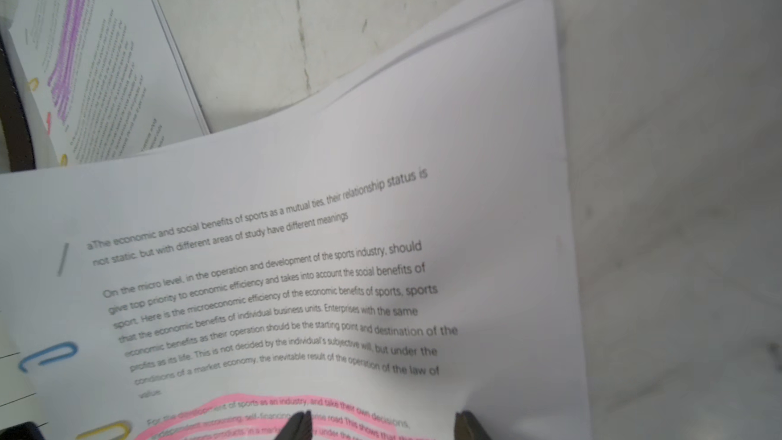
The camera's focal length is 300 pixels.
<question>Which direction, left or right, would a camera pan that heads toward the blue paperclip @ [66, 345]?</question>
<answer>Left.</answer>
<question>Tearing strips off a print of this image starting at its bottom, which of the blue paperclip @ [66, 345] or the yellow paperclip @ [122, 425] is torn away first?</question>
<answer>The yellow paperclip.</answer>
